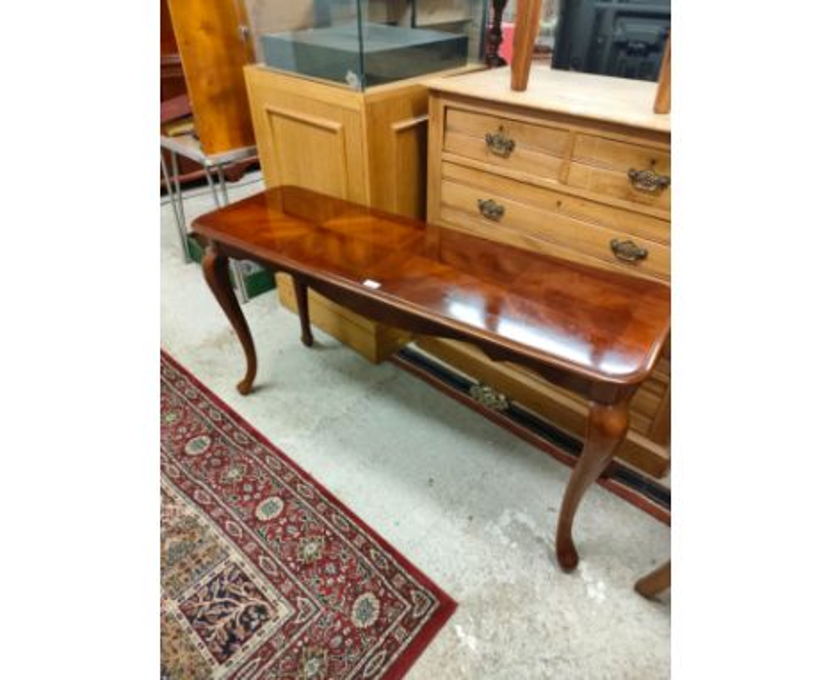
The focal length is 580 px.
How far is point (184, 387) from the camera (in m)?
1.92
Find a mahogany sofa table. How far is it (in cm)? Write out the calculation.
Position in the image: (456, 301)
Edges: (203, 216), (648, 372)
Apparent size = sqrt((648 - 203)^2 + (372 - 216)^2) = 472 px
Physical size ≈ 99.6 cm
Distance = focal length * physical size / apparent size = 580 * 99.6 / 472 = 122.4 cm
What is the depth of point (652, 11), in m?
1.35
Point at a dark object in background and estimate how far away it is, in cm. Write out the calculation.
Position in the image: (365, 52)
Edges: (264, 52), (467, 52)
Apparent size = 467 - 264 = 203 px
Physical size ≈ 57.3 cm
Distance = focal length * physical size / apparent size = 580 * 57.3 / 203 = 163.7 cm
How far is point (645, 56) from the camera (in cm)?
147.0
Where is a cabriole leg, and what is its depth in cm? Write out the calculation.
Position in the image: (590, 470)
Edges: (558, 559), (625, 399)
Apparent size = sqrt((625 - 558)^2 + (559 - 399)^2) = 173 px
Physical size ≈ 33.0 cm
Distance = focal length * physical size / apparent size = 580 * 33.0 / 173 = 110.6 cm
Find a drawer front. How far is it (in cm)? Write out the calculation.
Position in the image: (547, 230)
Edges: (442, 198), (670, 266)
Apparent size = sqrt((670 - 442)^2 + (266 - 198)^2) = 238 px
Physical size ≈ 62.3 cm
Distance = focal length * physical size / apparent size = 580 * 62.3 / 238 = 151.8 cm
